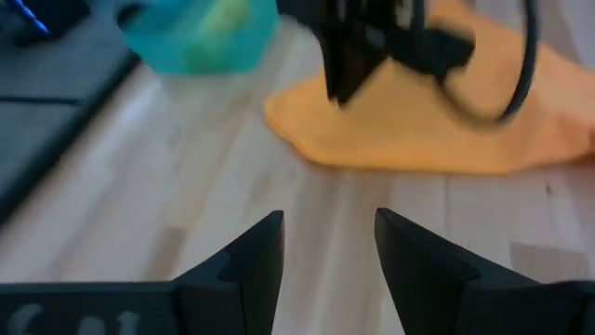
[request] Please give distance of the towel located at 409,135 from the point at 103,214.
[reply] about 0.315 metres
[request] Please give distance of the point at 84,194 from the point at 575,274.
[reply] about 0.445 metres
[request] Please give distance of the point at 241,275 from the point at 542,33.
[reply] about 0.442 metres
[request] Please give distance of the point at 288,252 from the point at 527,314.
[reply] about 0.213 metres
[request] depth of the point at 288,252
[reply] about 0.246 metres
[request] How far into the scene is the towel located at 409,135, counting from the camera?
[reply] about 0.274 metres
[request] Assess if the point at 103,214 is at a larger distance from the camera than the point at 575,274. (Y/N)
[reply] Y
